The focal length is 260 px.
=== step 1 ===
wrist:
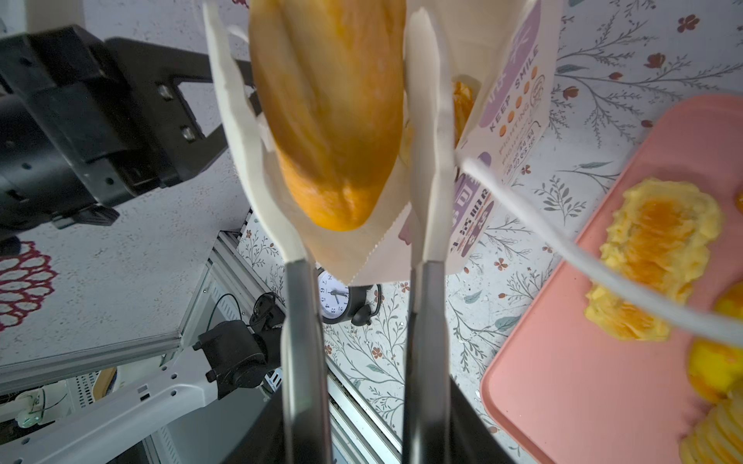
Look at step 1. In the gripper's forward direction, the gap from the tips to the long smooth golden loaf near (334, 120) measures 0.042 meters.
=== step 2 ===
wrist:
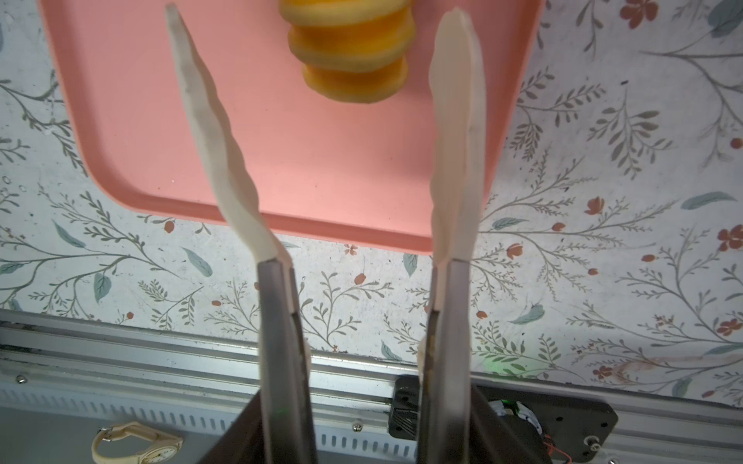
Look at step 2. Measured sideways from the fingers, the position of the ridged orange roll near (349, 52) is 0.007 meters left.
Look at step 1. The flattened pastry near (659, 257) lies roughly 0.288 meters from the fingertips.
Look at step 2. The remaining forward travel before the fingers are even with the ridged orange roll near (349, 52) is 0.070 meters.
